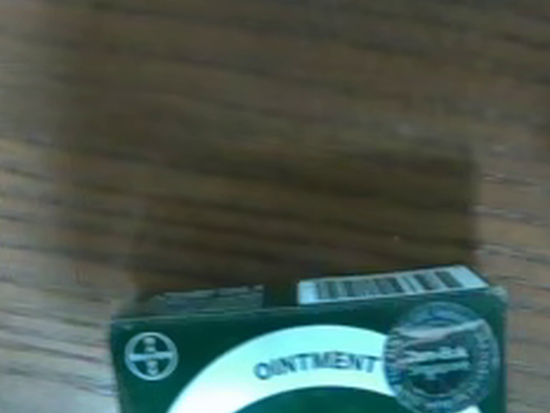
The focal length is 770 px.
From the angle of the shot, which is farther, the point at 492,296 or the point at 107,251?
the point at 107,251

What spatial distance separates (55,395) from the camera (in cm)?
15.1

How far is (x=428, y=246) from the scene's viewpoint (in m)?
0.144

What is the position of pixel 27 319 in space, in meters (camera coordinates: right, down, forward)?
(-0.048, 0.022, 0.150)

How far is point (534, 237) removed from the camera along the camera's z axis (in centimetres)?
14.2

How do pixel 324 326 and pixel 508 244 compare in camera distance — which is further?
pixel 508 244

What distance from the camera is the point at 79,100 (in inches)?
5.73

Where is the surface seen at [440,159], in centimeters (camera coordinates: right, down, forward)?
(3.1, -0.9, 14.2)

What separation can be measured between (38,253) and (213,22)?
0.180 feet

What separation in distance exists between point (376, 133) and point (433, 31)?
21 millimetres

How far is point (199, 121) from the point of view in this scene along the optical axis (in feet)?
0.474

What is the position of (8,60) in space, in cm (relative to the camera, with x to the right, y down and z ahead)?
(-4.9, -2.7, 14.6)

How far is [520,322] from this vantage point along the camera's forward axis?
144 mm

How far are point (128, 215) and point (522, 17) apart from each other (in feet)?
0.267

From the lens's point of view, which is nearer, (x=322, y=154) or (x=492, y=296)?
(x=492, y=296)

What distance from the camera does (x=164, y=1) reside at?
5.63 inches

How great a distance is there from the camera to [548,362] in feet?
0.472

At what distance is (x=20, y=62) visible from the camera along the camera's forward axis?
0.477 ft

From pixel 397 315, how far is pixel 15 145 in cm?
7.9

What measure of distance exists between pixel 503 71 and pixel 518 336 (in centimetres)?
5.0
